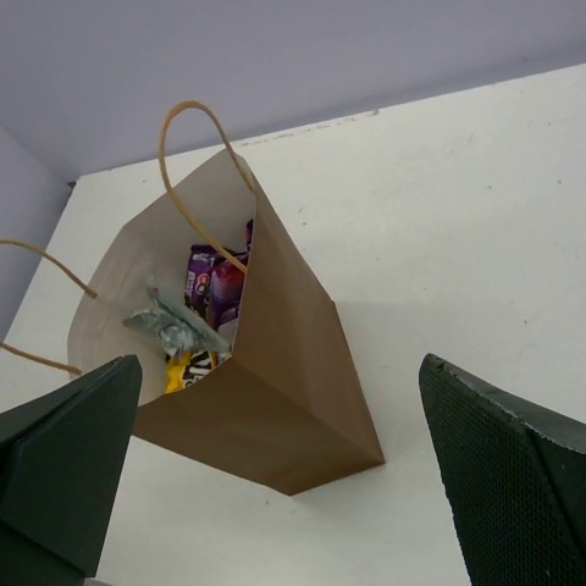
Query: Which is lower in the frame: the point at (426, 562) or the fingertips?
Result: the point at (426, 562)
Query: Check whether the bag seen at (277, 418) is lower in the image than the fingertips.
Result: yes
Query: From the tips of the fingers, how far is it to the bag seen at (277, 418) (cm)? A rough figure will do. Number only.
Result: 21
